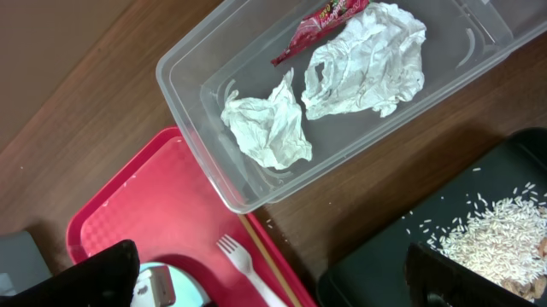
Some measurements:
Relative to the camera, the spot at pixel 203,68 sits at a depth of 34 centimeters.
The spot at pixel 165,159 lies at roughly 40 centimeters from the camera.
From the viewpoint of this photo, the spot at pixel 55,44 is 44 centimeters away.
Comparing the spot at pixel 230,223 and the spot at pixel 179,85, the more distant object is the spot at pixel 230,223.
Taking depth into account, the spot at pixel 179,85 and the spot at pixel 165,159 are 14 centimeters apart.
